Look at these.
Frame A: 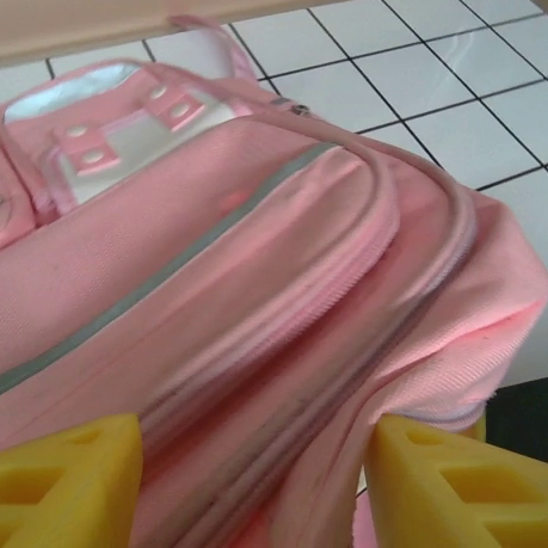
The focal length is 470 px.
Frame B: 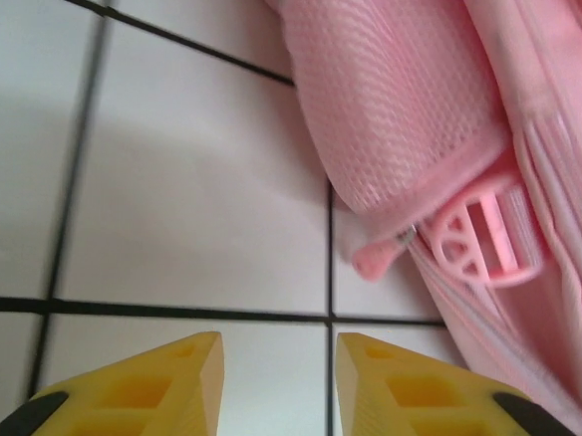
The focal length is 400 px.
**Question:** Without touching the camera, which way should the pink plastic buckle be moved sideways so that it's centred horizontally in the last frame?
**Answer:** left

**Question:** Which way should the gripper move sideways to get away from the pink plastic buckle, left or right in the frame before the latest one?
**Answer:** right

